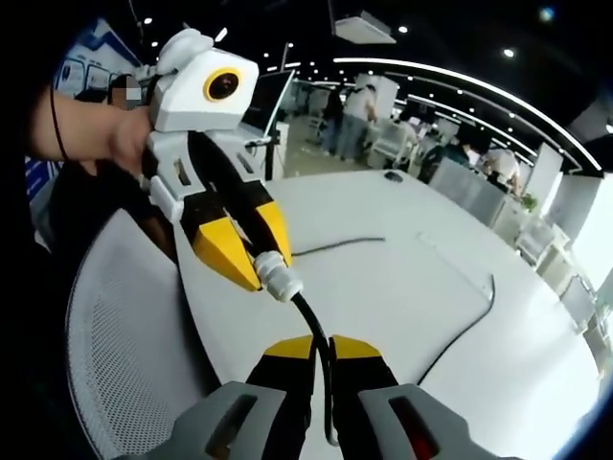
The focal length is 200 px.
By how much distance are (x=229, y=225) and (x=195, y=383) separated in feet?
0.79

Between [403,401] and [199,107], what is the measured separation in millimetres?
187

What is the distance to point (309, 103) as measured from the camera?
4284mm

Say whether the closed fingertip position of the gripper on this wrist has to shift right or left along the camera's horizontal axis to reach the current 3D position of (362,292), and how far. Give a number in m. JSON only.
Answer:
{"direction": "right", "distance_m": 0.083}

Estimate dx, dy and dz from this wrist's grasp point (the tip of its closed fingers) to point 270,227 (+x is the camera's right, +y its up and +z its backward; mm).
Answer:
(-33, 69, -3)

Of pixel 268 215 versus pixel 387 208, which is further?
pixel 387 208

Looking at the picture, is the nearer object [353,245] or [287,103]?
[353,245]

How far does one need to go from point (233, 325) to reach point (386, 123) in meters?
3.23

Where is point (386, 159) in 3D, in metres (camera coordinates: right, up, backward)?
(1.133, 1.259, -2.931)

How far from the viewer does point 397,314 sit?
0.33 metres

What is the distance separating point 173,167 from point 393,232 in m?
0.55

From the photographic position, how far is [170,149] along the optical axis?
3.94 inches

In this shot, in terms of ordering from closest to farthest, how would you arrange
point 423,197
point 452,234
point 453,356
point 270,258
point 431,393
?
point 270,258
point 431,393
point 453,356
point 452,234
point 423,197

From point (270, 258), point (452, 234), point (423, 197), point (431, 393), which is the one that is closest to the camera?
point (270, 258)

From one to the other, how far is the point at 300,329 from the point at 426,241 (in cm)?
46.1

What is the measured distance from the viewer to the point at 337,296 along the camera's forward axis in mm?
346

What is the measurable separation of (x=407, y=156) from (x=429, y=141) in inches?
36.95

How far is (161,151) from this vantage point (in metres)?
0.10

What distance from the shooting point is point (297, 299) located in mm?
112

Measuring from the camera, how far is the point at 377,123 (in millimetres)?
2922

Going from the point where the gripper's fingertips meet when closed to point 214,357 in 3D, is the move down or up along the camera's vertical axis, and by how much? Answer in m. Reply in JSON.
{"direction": "down", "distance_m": 0.103}

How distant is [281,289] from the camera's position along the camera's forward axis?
0.11 metres

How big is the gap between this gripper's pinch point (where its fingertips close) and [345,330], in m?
0.19

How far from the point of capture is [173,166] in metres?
0.10

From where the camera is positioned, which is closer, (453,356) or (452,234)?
(453,356)

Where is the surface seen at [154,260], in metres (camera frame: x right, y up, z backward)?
(-0.274, -0.037, -0.264)

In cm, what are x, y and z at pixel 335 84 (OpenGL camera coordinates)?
(53.6, 408.8, -425.0)
